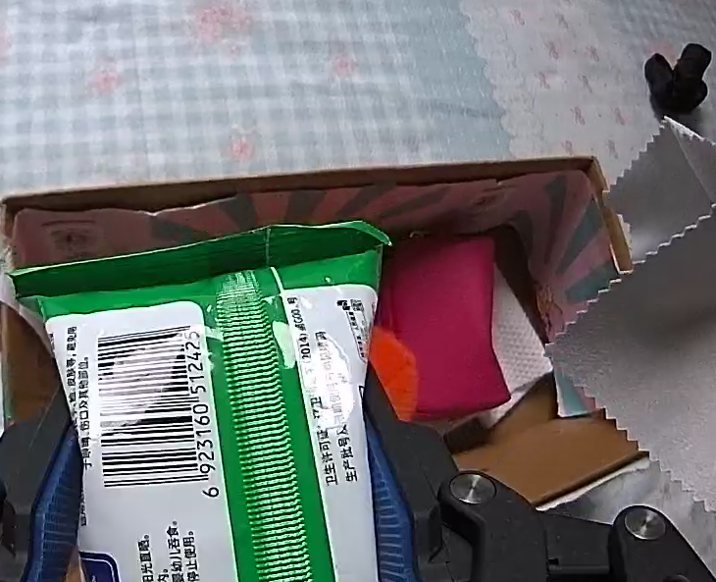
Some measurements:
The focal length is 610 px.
Q1. Depth to the spot at column 484, row 7, please.
A1. 17.5 in

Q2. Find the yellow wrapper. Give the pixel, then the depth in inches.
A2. Yellow wrapper not visible

Q3. For this image, is the glossy green plastic wipes packet at pixel column 233, row 463 less than 1.5 in away from the camera?
A3. No

